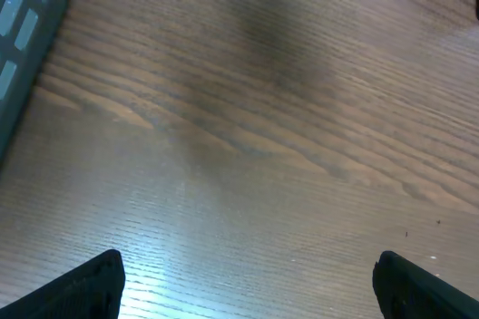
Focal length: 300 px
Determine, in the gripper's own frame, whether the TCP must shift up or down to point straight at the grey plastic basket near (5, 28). up
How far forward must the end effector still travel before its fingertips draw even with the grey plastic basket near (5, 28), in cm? 11.4cm
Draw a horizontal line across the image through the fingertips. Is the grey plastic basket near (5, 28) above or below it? above
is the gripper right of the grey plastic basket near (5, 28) yes
